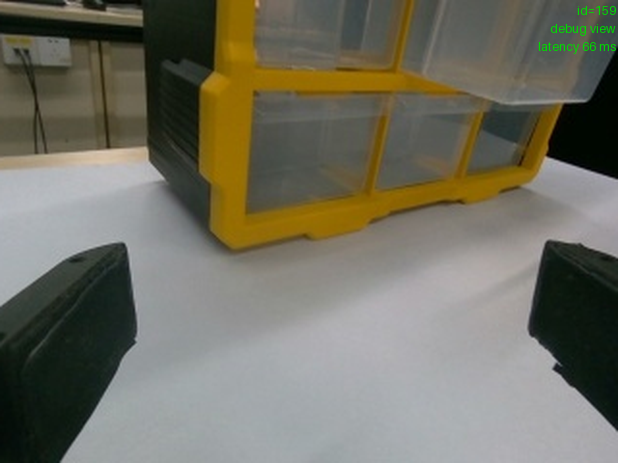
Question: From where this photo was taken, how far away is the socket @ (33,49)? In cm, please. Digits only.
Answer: 109.7

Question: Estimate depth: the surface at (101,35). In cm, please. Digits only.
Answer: 119.1

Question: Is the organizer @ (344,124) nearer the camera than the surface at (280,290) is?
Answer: No

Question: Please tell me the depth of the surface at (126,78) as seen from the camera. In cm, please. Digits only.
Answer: 129.6

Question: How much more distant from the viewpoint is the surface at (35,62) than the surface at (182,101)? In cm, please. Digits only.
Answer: 84.8

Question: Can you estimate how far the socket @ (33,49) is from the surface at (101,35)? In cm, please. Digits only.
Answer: 18.6

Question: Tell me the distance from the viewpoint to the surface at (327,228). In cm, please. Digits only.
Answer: 32.1

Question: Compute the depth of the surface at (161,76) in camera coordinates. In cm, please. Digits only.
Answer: 28.7

